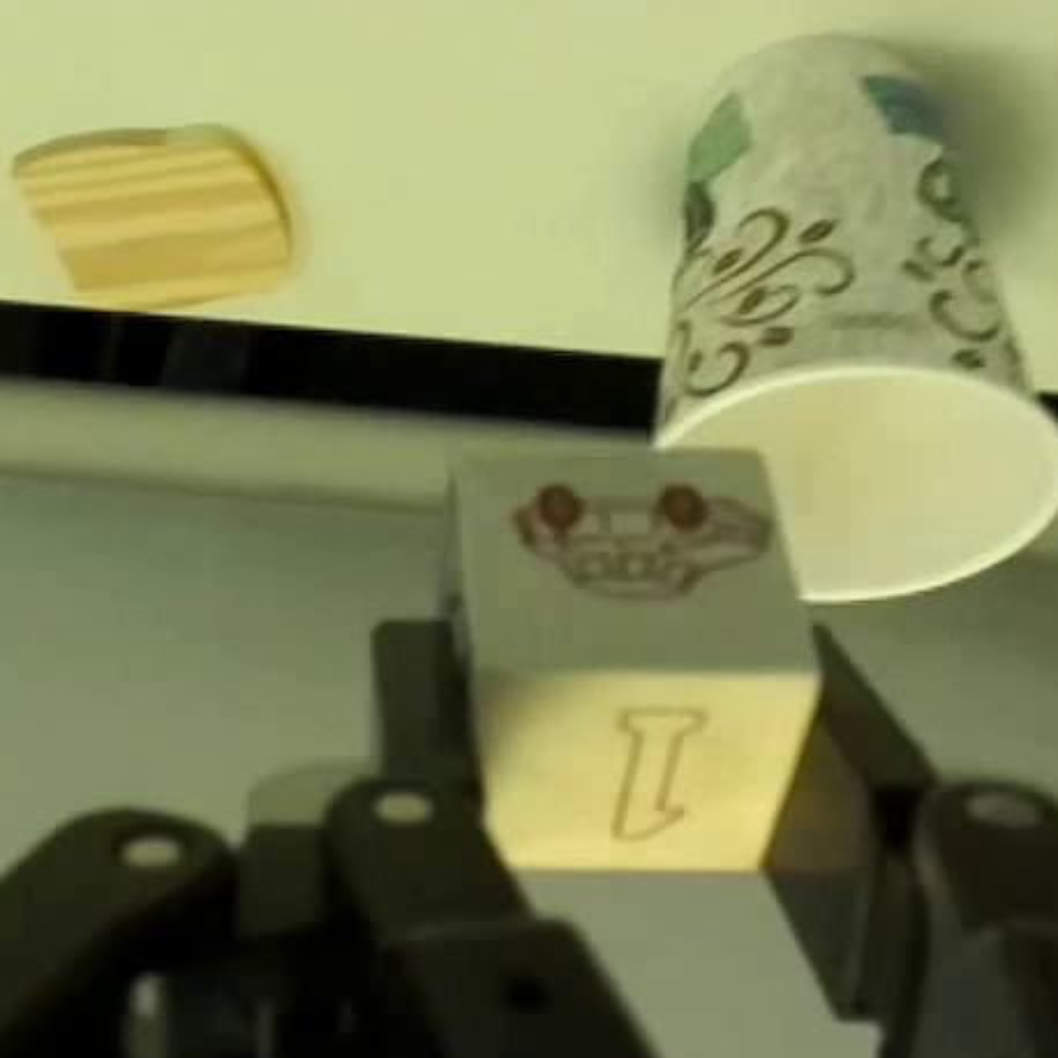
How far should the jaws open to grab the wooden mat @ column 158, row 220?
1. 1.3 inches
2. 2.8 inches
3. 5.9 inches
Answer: 2
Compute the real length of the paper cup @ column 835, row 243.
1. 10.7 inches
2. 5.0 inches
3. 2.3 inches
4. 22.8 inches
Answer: 2
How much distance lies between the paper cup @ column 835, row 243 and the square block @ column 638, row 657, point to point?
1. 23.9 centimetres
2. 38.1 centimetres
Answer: 1
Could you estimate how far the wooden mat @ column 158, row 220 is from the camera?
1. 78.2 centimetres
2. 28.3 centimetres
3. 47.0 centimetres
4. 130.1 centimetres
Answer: 3
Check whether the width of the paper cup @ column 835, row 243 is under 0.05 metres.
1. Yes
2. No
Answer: 2
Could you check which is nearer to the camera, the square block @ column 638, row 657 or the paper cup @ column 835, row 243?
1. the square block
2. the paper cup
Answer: 1
